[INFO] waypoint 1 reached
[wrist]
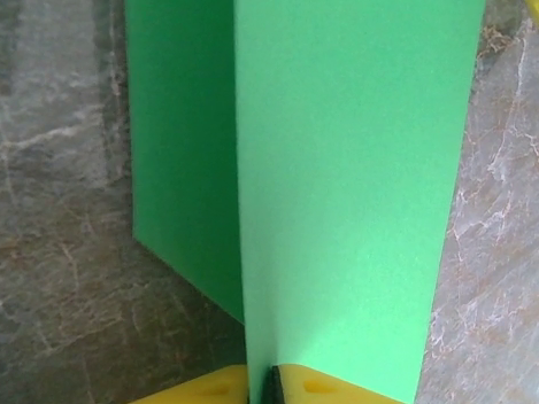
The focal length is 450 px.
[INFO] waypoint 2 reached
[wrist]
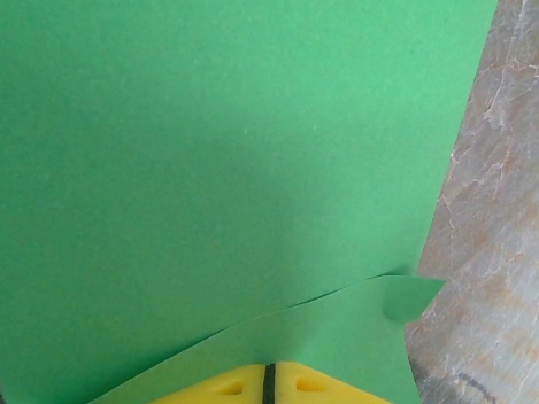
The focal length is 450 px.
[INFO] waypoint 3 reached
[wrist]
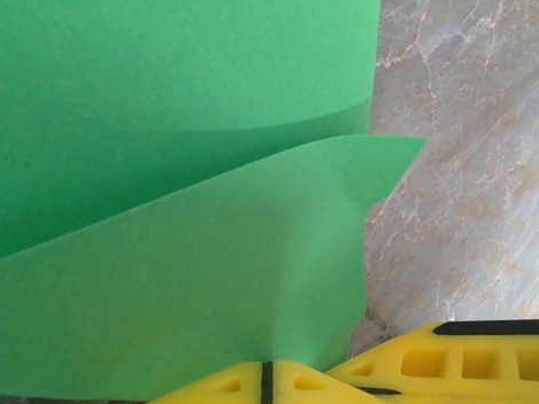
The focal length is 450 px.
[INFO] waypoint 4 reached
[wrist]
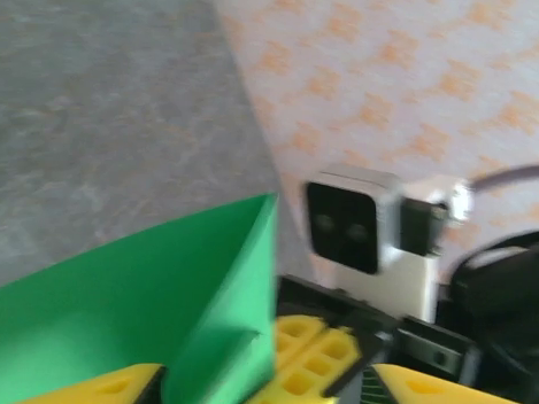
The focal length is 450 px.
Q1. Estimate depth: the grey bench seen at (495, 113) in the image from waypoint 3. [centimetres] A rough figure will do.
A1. 13

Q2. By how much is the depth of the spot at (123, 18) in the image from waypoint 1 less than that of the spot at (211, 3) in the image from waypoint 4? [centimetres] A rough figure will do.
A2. 63

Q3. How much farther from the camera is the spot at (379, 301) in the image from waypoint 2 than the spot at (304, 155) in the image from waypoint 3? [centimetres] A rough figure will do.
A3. 4

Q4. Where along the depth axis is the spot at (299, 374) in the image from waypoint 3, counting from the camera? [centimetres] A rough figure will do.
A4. 8

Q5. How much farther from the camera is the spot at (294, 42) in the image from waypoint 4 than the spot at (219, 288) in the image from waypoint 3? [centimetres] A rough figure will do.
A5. 66

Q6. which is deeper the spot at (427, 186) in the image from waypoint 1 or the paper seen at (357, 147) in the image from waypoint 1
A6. spot at (427, 186) in the image from waypoint 1

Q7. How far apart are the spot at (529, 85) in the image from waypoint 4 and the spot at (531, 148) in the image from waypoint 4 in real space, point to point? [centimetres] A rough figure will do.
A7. 8

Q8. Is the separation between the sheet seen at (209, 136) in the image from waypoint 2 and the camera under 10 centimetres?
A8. yes

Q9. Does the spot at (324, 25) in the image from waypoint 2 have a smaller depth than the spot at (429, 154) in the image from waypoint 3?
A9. yes

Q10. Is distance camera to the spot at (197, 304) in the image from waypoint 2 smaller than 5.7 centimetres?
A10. no

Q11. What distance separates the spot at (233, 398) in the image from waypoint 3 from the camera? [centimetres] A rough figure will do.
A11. 7

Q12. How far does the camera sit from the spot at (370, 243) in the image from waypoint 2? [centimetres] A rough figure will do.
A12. 10

